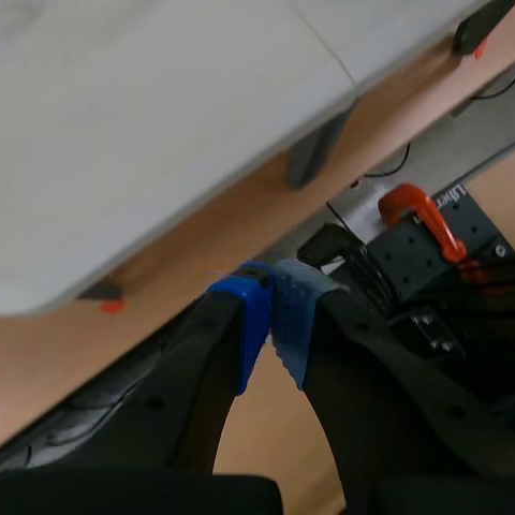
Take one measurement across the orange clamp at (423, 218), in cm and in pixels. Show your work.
True size ≈ 9.8 cm
Opposite edges: (384, 195), (463, 241)
Size in the image = √((463 - 384)² + (241 - 195)²) = 91 px
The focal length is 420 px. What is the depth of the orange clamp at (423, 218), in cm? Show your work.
Distance from the camera = focal length · true size / size in the image = 420 · 9.8 / 91 = 45.2 cm
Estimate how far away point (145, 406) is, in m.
0.07
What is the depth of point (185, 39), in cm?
25.4
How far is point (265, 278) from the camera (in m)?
0.12
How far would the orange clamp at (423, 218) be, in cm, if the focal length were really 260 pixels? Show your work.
Distance from the camera = focal length · true size / size in the image = 260 · 9.8 / 91 = 28.0 cm
